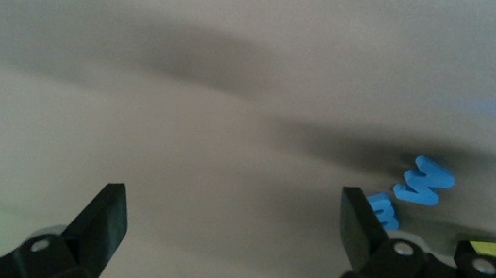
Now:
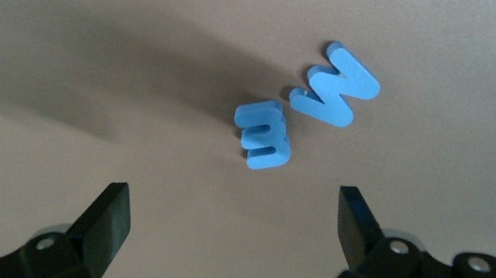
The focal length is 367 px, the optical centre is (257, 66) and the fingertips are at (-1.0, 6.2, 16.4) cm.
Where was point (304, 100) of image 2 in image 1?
[404, 192]
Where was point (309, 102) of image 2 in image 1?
[408, 193]
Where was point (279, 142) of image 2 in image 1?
[391, 219]
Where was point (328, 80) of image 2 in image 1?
[418, 179]
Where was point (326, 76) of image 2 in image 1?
[417, 177]
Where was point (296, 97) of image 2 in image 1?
[399, 191]
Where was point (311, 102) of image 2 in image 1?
[409, 193]
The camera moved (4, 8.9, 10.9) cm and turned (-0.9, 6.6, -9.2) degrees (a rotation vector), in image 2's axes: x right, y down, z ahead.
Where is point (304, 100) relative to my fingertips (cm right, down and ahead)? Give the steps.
In image 1: (404, 192)
Lens distortion: small
With the camera's turn undone = (404, 192) rotated by (0.9, -6.6, 9.2) degrees = (336, 199)
Parallax in y = 199 - 100 = 99 px
Pixels from centre = 199 - 66 = 133 px
Depth = (focal length × move down - pixels from centre × move ahead) / parallax = (367 × 8.9 - 133 × 10.9) / 99 = (3266.3 - 1449.7) / 99 = 1816.6 / 99 = 18.3 cm
Right of the camera = (x - centre x) × depth / focal length = (304 - 257) × 18.3 / 367 = 2.3 cm
Down from the camera = (y - centre y) × depth / focal length = (100 - 66) × 18.3 / 367 = 1.7 cm
Offset = (right, down, depth) - fingertips = (2.3, 1.7, 18.3) - (-1.0, 6.2, 16.4) = (3.3, -4.5, 1.9) cm
Would the fingertips close on that exact spot? no
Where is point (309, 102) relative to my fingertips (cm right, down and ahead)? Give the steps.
In image 1: (408, 193)
Lens distortion: small
With the camera's turn undone = (408, 193) rotated by (0.9, -6.6, 9.2) degrees = (340, 200)
Parallax in y = 200 - 102 = 98 px
Pixels from centre = 200 - 66 = 134 px
Depth = (focal length × move down - pixels from centre × move ahead) / parallax = (367 × 8.9 - 134 × 10.9) / 98 = (3266.3 - 1460.6) / 98 = 1805.7 / 98 = 18.4 cm
Right of the camera = (x - centre x) × depth / focal length = (309 - 257) × 18.4 / 367 = 2.6 cm
Down from the camera = (y - centre y) × depth / focal length = (102 - 66) × 18.4 / 367 = 1.8 cm
Offset = (right, down, depth) - fingertips = (2.6, 1.8, 18.4) - (-1.0, 6.2, 16.4) = (3.6, -4.4, 2.0) cm
Would the fingertips close on that exact spot? no
